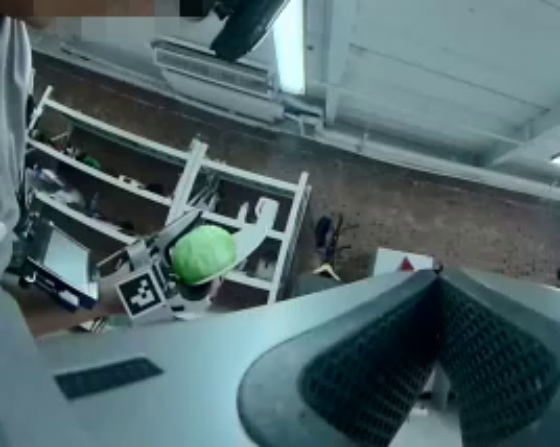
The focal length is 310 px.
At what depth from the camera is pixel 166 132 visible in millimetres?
3935

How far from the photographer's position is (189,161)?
3.084 metres

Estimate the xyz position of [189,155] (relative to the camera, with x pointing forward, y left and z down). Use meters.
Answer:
(3.094, 0.851, -0.581)

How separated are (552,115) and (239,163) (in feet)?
10.797

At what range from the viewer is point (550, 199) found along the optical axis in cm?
294.6

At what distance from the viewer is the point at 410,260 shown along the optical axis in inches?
103.11

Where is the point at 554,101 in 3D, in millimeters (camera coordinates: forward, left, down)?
(1766, -2191, -909)

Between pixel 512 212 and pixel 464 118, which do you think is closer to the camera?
pixel 464 118

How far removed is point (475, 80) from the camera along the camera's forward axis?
1.975 m

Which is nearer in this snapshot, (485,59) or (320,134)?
(485,59)

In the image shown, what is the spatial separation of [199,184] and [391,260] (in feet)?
6.808

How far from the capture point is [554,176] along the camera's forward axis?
300.4cm

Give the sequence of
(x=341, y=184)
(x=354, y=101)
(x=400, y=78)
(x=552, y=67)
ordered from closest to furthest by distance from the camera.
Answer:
(x=552, y=67) → (x=400, y=78) → (x=354, y=101) → (x=341, y=184)

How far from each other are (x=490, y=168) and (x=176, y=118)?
12.473 feet

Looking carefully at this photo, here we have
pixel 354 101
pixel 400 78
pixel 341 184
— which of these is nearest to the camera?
pixel 400 78

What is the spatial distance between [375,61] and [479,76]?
2.914 feet

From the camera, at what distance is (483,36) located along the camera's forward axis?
4.945 ft

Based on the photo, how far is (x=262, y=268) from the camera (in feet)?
9.745

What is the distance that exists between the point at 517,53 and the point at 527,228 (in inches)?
93.16

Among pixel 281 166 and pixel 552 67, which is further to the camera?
pixel 281 166

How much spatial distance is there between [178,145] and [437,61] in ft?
9.947

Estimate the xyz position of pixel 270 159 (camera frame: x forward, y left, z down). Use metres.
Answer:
(3.666, 0.122, -0.692)

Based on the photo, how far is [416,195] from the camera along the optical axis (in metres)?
3.303
